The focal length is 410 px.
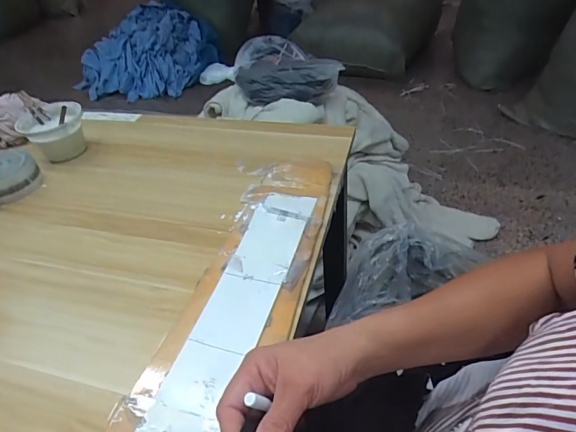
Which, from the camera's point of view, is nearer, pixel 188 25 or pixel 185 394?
pixel 185 394

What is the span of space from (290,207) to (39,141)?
1.538 ft

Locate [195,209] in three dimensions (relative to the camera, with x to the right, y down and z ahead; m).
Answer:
(-0.139, -0.010, 0.619)

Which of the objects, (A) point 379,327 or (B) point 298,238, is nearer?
(A) point 379,327

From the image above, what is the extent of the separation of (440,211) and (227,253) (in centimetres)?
120.2

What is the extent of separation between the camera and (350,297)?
944mm

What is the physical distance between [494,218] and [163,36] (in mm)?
1918

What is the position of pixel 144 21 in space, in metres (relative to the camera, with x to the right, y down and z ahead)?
(-0.796, -1.077, 2.282)

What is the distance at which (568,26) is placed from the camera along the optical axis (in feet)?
5.36

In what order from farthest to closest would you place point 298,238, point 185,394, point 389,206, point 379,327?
point 389,206
point 298,238
point 185,394
point 379,327

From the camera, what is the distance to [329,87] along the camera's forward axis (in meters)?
1.10

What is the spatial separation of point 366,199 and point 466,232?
469 mm

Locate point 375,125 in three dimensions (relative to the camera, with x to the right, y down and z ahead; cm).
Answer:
(27.5, -28.5, 129.7)

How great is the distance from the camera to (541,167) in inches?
67.35

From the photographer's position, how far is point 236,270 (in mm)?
511

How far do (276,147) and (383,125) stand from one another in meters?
0.72

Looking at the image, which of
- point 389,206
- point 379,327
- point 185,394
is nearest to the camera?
point 379,327

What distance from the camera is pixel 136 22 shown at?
7.574ft

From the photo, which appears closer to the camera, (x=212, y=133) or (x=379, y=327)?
(x=379, y=327)

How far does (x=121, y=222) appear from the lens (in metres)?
0.62

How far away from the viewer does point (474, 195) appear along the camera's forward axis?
5.287 ft

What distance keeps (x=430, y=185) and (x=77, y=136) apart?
1.33m

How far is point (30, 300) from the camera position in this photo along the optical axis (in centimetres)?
51.6
